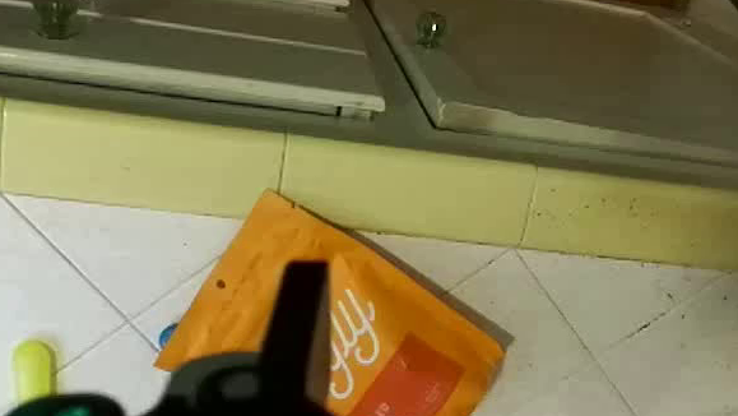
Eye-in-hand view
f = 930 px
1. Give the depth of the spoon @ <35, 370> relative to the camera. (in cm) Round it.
57 centimeters.
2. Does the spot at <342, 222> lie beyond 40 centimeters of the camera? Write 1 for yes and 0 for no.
1
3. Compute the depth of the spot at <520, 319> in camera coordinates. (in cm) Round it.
60 centimeters.
